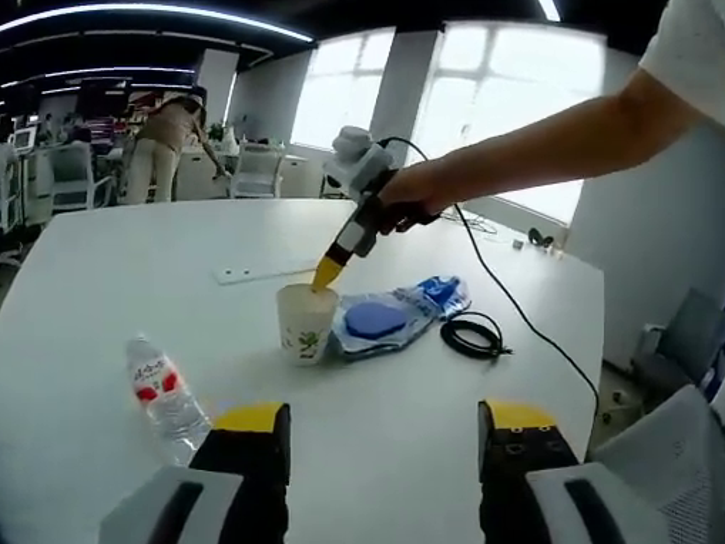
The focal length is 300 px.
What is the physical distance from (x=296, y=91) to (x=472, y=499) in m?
5.29

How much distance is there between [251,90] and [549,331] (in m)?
6.94

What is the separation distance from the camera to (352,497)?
0.20 m

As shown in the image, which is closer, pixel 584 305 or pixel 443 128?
pixel 584 305

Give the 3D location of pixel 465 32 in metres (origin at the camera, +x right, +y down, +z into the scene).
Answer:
(1.006, -2.503, 2.237)

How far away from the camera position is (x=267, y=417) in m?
0.10

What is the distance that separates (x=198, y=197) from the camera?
2799mm

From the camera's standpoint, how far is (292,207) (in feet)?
3.46

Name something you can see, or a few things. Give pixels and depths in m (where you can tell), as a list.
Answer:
- paper cup [306, 321]: 0.314 m
- blue packet [398, 312]: 0.487 m
- water bottle [164, 393]
- black cable [475, 336]

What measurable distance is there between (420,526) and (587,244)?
2.40 meters

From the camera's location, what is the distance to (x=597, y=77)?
1478 mm

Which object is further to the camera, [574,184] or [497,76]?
[497,76]

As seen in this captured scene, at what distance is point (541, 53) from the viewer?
1772mm

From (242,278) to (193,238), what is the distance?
0.763 feet

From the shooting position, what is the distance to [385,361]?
1.260 ft

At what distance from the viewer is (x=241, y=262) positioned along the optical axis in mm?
561

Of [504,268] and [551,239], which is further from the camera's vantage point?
[551,239]

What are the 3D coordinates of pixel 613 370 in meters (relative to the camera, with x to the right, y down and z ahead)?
(2.020, 0.816, 1.704)
